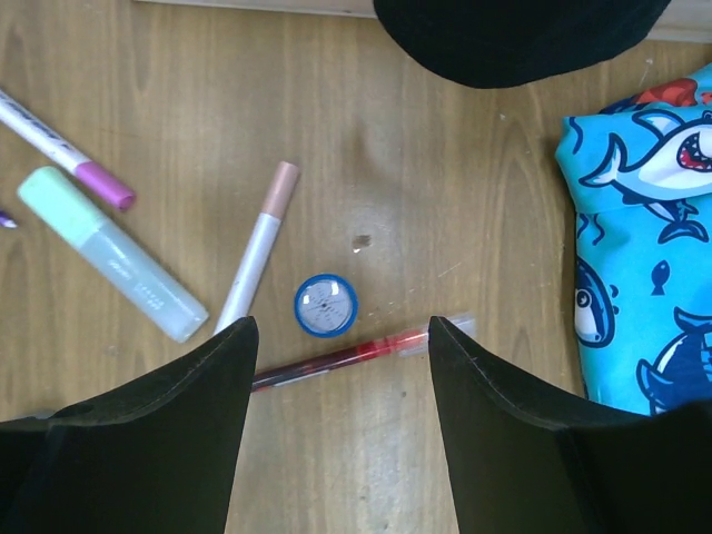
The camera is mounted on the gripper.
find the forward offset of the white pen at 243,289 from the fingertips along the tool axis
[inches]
2.5 in.
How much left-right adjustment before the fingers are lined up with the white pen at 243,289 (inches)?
2.2 in to the left.
